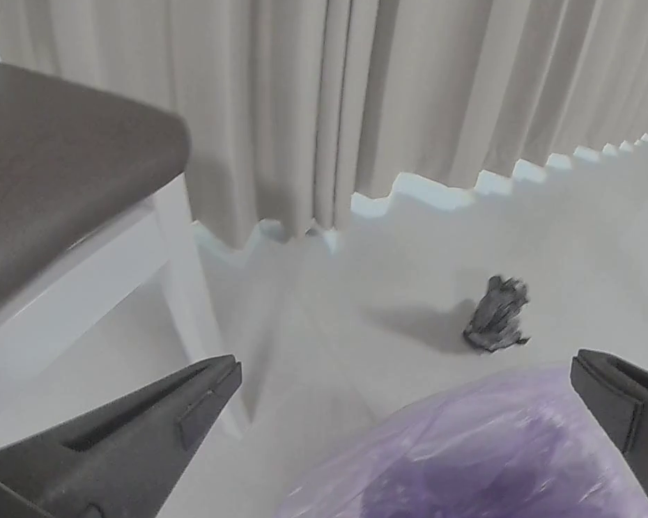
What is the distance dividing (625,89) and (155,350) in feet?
5.615

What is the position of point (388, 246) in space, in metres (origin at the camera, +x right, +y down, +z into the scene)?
(0.141, -0.025, 0.786)

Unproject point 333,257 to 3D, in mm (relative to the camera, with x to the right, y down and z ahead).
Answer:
(20, -2, 755)

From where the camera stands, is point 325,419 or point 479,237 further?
point 479,237

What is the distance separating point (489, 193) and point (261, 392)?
0.803 meters

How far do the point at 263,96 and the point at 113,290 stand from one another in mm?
480

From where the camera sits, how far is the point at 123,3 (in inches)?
15.46

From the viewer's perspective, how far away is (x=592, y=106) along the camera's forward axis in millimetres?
1010

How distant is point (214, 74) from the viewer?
48.5 centimetres

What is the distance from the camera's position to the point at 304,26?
46.4 cm

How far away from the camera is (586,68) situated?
0.858 meters

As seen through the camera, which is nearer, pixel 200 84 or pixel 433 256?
pixel 200 84

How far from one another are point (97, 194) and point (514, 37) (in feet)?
2.704

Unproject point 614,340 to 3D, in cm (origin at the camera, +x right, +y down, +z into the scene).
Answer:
(57.4, 19.5, 59.3)

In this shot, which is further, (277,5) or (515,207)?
(515,207)

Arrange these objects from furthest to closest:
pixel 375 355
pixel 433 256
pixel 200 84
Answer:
pixel 433 256
pixel 375 355
pixel 200 84

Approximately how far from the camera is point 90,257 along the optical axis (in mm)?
187

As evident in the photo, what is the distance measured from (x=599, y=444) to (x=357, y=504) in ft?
0.702

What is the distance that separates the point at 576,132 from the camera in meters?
1.070

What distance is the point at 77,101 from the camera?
0.679 ft

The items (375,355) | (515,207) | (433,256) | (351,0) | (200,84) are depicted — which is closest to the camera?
(351,0)

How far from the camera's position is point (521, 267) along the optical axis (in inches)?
29.29

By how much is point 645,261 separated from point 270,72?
3.428 ft
